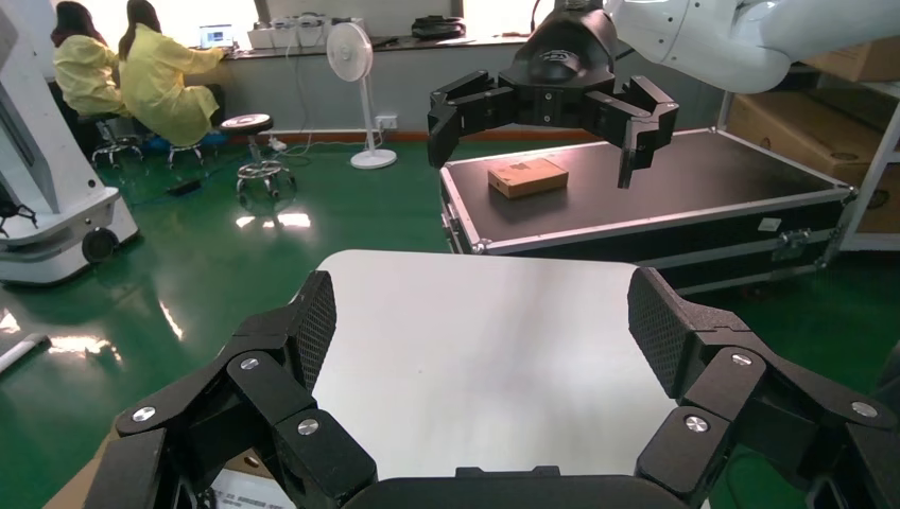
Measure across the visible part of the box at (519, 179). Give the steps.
True size ≈ 29.5 cm
Opposite edges: (489, 185), (565, 171)
Size in pixels = √((565 - 489)² + (185 - 171)²) = 77 px
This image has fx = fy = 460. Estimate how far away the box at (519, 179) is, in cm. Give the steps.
Depth = focal length × true size / size in pixels = 460 × 29.5 / 77 = 176.2 cm
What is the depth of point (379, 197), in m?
3.119
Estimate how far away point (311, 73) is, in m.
3.691
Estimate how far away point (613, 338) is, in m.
0.699
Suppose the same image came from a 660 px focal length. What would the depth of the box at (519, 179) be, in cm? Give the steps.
Depth = focal length × true size / size in pixels = 660 × 29.5 / 77 = 252.9 cm
